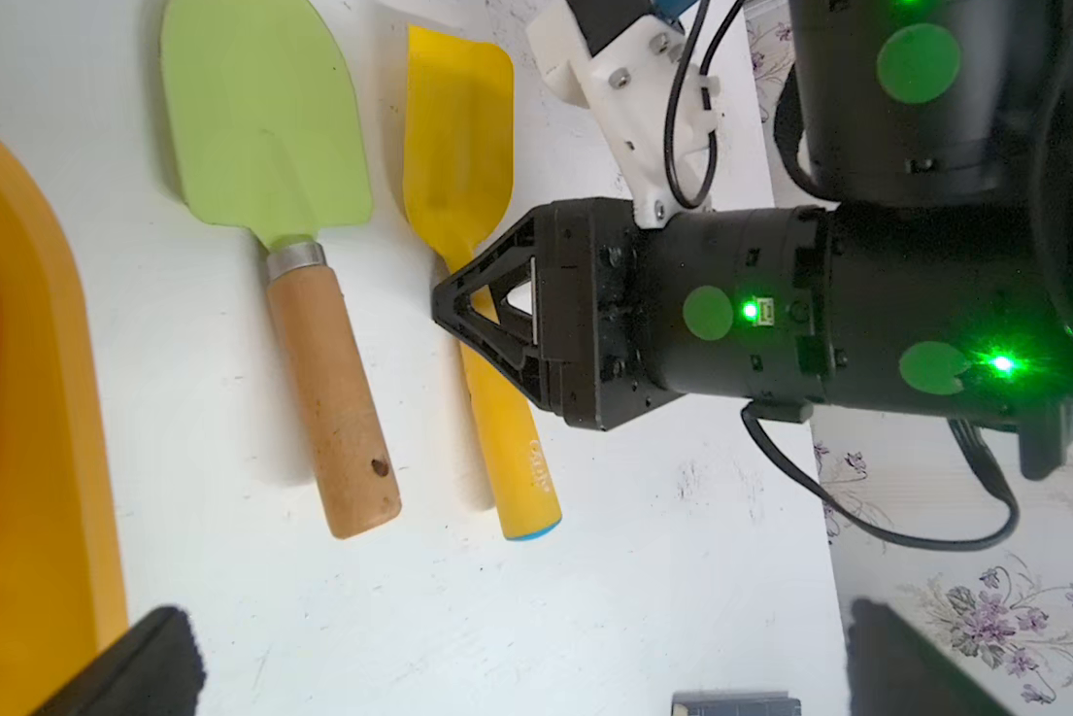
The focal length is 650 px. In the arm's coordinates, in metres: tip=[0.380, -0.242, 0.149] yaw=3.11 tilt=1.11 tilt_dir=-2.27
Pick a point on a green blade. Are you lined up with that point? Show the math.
Green blade: at (257, 80)
Spot straight below the gripper: (138, 572)
Gap right in the picture ≈ 0.009 m
Gap up in the picture ≈ 0.147 m
Picture right, in the arm's axes = (cos(yaw), sin(yaw)) = (cos(3.11), sin(3.11)) = (-1.000, 0.032)
Picture up, in the arm's axes = (-sin(yaw), cos(yaw)) = (-0.032, -1.000)
Move = gap right × picture right + gap up × picture up = 0.009 × (-1.000, 0.032) + 0.147 × (-0.032, -1.000) = (-0.014, -0.147) m
New position = tip + move = (0.380, -0.242) + (-0.014, -0.147) = (0.366, -0.389) m
Distance to move = √((-0.014)² + (-0.147)²) = 0.148 m
Lined up (within 0.02 m)? 0.148 ≥ 0.02, so no
